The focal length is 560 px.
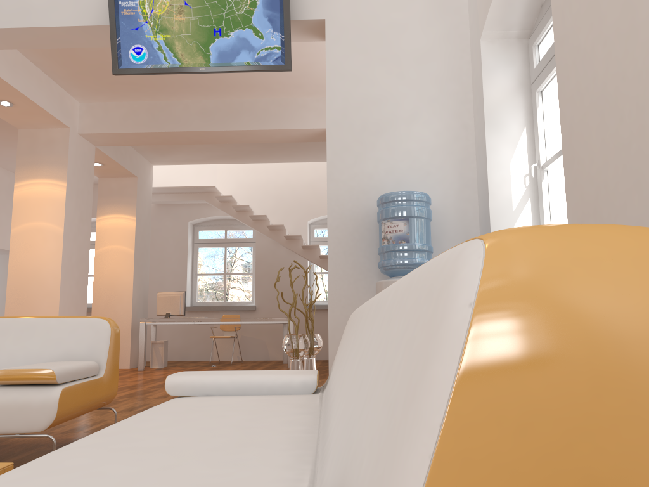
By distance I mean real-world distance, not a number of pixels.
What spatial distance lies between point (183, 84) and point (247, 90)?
29.1 inches

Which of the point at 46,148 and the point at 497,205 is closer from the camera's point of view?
the point at 497,205

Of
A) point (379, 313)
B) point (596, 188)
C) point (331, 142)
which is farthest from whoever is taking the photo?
point (331, 142)

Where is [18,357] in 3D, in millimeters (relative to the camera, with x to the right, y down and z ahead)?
(-1598, 597, 2931)

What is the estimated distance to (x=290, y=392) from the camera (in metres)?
1.93

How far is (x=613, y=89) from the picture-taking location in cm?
207

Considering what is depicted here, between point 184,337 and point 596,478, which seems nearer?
point 596,478

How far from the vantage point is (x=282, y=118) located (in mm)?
6887

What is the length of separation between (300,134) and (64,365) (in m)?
4.98

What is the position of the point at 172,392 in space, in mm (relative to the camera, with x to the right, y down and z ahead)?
(-523, 515, 1938)

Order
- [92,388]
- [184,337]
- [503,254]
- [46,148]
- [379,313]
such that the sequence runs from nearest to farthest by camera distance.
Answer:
[503,254]
[379,313]
[92,388]
[46,148]
[184,337]

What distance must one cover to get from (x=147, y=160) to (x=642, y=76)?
860 cm

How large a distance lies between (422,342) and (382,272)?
11.5ft

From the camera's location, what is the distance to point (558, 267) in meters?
0.32

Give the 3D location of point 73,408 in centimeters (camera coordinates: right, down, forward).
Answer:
(-112, 74, 252)

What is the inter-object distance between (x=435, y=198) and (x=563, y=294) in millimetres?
3949

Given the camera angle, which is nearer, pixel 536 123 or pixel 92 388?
pixel 92 388

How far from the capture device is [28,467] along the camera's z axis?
3.11 ft

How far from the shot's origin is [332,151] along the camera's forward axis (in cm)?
426

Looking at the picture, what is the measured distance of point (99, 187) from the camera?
29.4 feet

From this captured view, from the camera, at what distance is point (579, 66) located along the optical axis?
2359mm

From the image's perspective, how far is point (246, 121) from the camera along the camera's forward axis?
22.6 ft

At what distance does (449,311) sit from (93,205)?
11551mm
